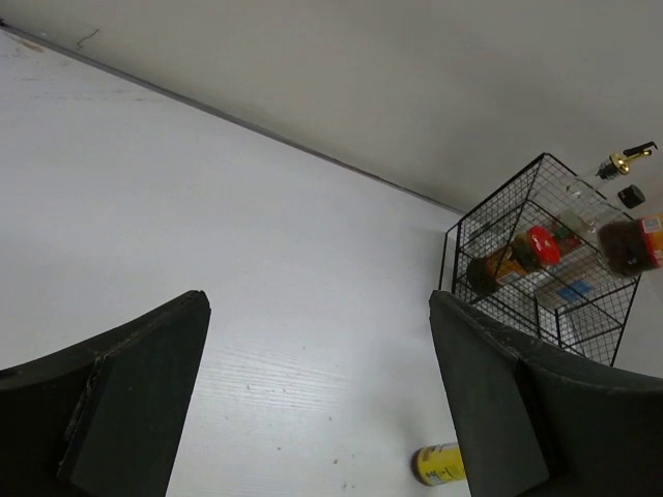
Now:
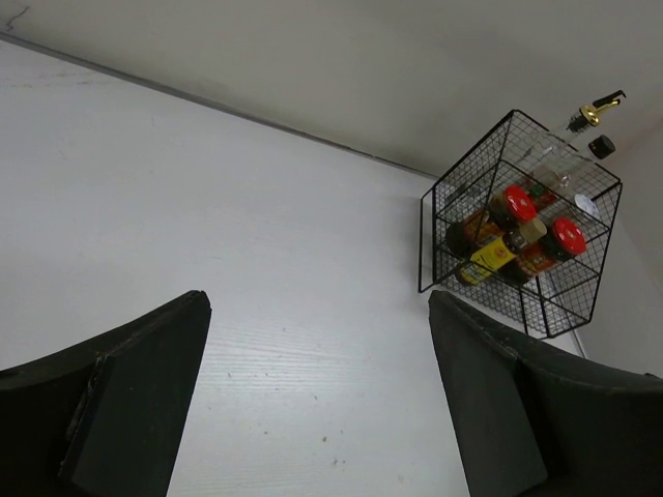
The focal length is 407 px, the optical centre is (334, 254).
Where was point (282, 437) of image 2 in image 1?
[294, 455]
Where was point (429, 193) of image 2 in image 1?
[454, 227]
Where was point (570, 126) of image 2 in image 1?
[599, 173]
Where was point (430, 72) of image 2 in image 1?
[463, 112]
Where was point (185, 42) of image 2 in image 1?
[235, 69]
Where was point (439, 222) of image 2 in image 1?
[462, 255]
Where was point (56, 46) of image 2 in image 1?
[118, 65]
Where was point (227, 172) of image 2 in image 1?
[262, 191]
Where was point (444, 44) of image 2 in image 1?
[480, 86]
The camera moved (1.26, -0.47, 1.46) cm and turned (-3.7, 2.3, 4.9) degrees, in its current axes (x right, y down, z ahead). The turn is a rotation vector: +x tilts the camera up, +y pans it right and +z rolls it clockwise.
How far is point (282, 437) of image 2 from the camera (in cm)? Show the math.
Same point in image 1: (294, 455)
Lens distortion: small
Corrected for the turn = (294, 455) rotated by (3.7, -2.3, -4.9) degrees = (295, 427)
Disparity in x = 295 - 282 = 13 px
Pixels from centre = 295 - 334 = -39 px
Depth = (focal length × move right - pixels from centre × move ahead) / disparity = (407 × 1.26 - (-39) × 1.46) / 13 = (512.82 - (-56.94)) / 13 = 569.76 / 13 = 43.8 cm
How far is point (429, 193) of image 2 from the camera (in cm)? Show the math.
Same point in image 1: (454, 227)
Lens distortion: small
Corrected for the turn = (454, 227) rotated by (3.7, -2.3, -4.9) degrees = (433, 191)
Disparity in x = 433 - 429 = 4 px, too small to triangulate
Estimated depth ≈ 80.5 cm
